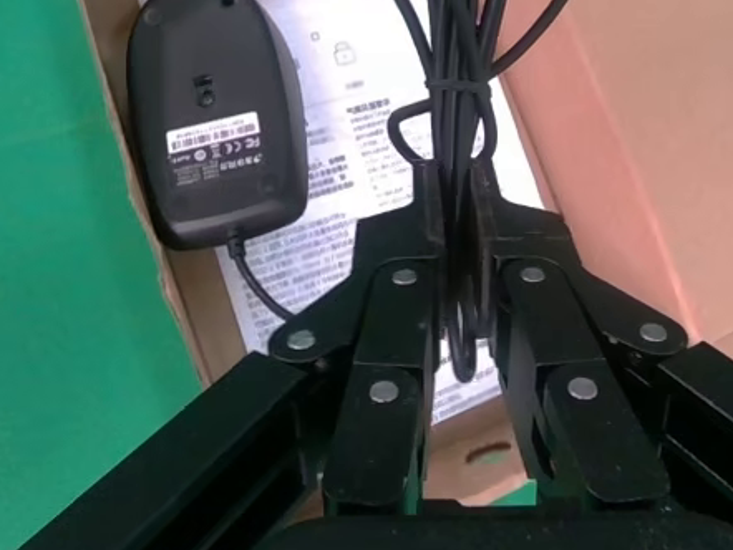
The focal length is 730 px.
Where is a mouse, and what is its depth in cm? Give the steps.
Pixel: (214, 113)
Edges: (129, 127), (302, 109)
Span in pixels = sqrt((302 - 129)^2 + (127 - 109)^2) = 174 px
Actual span: about 6.3 cm
Depth = focal length * actual span / span in pixels = 730 * 6.3 / 174 = 26.4 cm
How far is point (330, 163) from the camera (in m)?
0.306
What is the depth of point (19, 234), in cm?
26.0
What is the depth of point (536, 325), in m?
0.102
